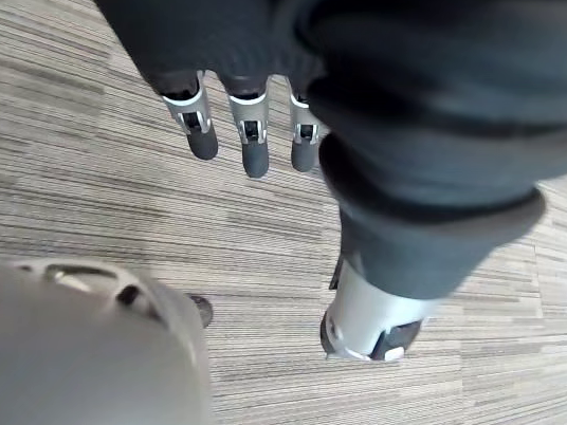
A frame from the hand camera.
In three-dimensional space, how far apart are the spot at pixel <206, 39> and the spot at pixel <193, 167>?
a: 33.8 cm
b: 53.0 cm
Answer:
b: 53.0 cm
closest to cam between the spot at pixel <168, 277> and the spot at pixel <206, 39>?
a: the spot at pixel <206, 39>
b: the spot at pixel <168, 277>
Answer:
a: the spot at pixel <206, 39>
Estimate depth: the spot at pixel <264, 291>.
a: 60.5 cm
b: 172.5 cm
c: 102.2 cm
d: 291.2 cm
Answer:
a: 60.5 cm
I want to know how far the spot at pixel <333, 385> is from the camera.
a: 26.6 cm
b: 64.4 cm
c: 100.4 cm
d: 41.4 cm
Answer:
b: 64.4 cm
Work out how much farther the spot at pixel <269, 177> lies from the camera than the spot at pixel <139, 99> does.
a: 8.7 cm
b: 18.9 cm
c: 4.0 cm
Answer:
a: 8.7 cm
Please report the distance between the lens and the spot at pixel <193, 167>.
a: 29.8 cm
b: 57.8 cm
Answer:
b: 57.8 cm
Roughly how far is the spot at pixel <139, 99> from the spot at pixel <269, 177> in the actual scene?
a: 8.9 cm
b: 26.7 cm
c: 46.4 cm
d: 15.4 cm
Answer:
b: 26.7 cm
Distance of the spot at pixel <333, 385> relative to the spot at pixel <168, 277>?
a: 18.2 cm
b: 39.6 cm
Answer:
b: 39.6 cm
